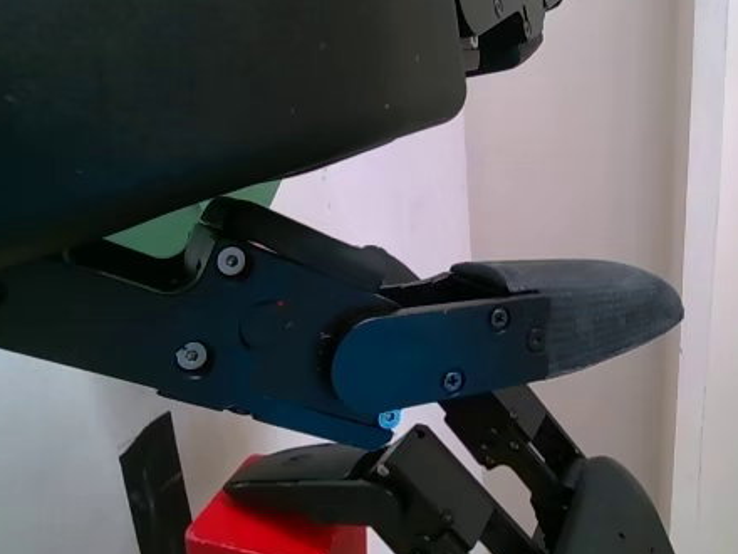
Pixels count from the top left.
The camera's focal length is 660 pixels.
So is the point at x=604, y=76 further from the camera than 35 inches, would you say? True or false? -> false
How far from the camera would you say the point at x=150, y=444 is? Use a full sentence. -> The camera depth at the point at x=150, y=444 is 9.1 inches.
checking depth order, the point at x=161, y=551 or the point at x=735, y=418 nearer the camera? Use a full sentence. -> In this photo, of the point at x=161, y=551 and the point at x=735, y=418, the one closer to the camera is the point at x=161, y=551.
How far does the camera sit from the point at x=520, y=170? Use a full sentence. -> The distance between the lens and the point at x=520, y=170 is 24.8 inches.
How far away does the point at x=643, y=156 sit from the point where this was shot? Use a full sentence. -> The camera sees the point at x=643, y=156 at a depth of 23.3 inches.
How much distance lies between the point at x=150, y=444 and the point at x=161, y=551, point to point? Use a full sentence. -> The direct distance between the point at x=150, y=444 and the point at x=161, y=551 works out to 1.5 inches.
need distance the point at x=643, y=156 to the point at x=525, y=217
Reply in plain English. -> Straight-line distance, the point at x=643, y=156 to the point at x=525, y=217: 4.8 inches.
